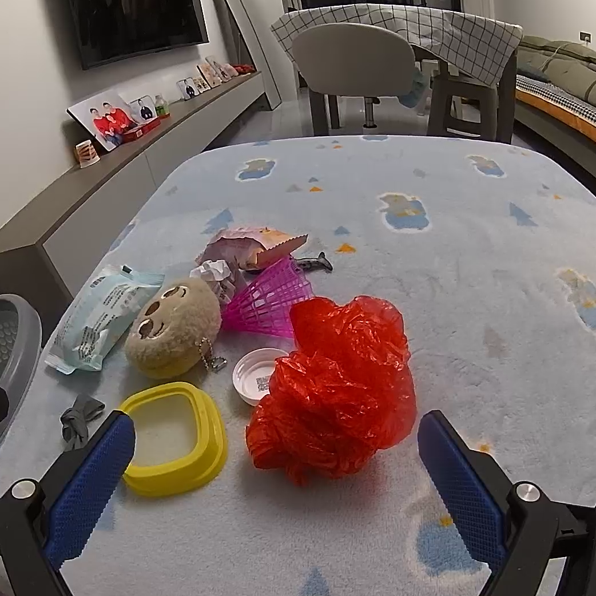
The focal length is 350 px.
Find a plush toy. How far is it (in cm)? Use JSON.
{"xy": [172, 330], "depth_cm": 21.2}
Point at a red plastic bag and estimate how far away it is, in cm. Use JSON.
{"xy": [335, 388], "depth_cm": 14.9}
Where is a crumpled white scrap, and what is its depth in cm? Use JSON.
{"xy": [215, 270], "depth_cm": 26.3}
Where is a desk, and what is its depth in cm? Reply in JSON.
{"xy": [504, 290], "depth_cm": 25.0}
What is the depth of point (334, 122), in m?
1.980
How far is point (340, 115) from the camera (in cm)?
223.5
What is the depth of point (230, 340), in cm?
25.5
